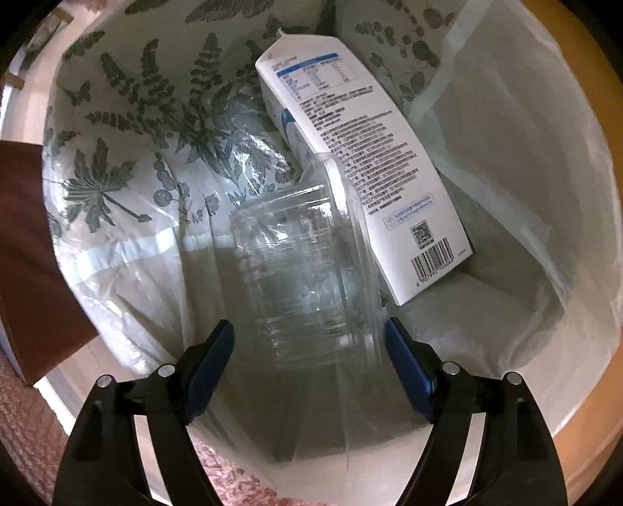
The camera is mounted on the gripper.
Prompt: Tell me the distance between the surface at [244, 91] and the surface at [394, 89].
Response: The distance is about 13.9 cm.

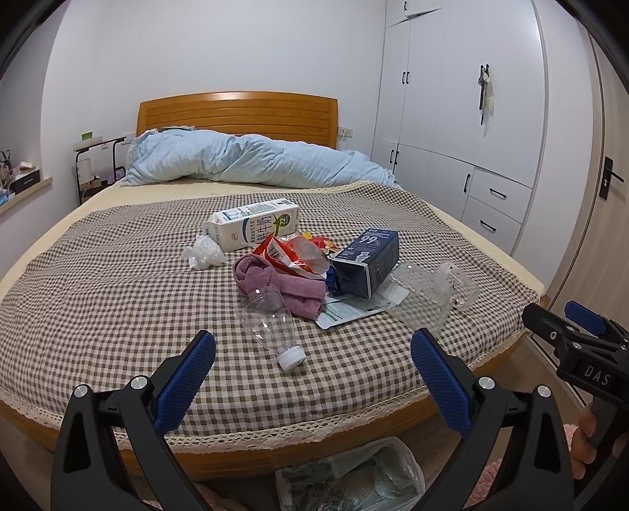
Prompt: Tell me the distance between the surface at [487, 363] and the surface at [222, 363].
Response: The distance is about 48.5 cm.

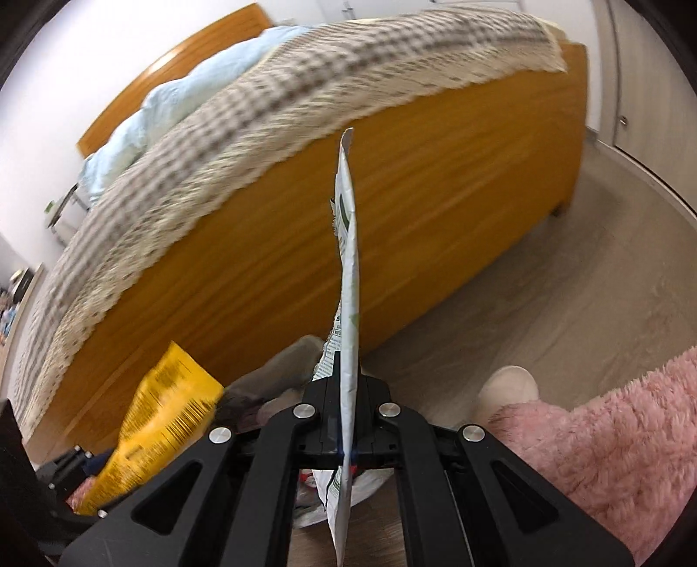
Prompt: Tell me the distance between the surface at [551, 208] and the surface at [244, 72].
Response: The distance is about 103.4 cm.

